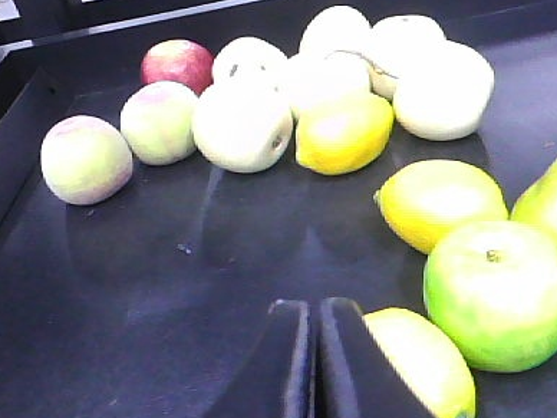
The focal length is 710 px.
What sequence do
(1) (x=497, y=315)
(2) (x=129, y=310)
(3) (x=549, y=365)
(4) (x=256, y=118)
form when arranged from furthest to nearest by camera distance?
(4) (x=256, y=118)
(2) (x=129, y=310)
(3) (x=549, y=365)
(1) (x=497, y=315)

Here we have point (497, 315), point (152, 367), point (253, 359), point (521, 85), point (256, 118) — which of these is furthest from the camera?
point (521, 85)

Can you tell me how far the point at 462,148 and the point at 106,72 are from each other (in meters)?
0.449

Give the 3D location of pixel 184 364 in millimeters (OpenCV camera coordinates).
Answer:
(-60, 99, 461)

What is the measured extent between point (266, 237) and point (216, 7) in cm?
35.2

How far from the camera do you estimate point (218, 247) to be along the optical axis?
0.550 metres

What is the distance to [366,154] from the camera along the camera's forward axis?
572 mm

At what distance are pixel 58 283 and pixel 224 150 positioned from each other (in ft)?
0.547

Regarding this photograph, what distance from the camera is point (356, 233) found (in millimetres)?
525

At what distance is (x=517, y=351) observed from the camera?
1.182ft

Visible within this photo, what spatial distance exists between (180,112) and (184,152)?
0.127 feet

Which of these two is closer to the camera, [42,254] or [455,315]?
[455,315]

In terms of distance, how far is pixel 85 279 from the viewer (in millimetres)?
557

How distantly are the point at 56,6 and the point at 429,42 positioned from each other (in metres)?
0.455

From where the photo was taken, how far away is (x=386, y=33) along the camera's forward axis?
0.637 m

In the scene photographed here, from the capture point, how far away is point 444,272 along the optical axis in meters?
0.381

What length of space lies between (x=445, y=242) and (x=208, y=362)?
169 mm

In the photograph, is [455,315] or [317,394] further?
[455,315]

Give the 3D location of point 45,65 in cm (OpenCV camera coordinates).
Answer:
(-27.0, -16.7, 83.0)

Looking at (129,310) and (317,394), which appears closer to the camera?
(317,394)

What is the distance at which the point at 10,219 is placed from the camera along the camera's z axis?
0.655 metres

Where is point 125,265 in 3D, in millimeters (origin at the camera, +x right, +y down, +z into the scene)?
(-119, 43, 561)

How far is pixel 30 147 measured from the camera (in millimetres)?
757
